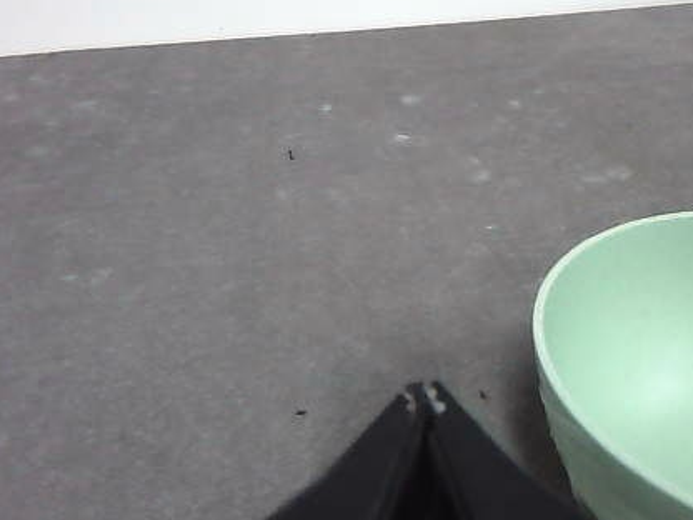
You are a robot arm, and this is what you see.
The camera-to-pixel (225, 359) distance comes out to 0.340m.
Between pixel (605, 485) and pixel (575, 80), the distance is 0.474m.
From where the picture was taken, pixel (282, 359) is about 0.337m away.
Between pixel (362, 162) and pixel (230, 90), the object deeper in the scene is pixel (230, 90).
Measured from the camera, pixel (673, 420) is 0.269m away.
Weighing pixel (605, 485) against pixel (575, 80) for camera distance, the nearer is pixel (605, 485).
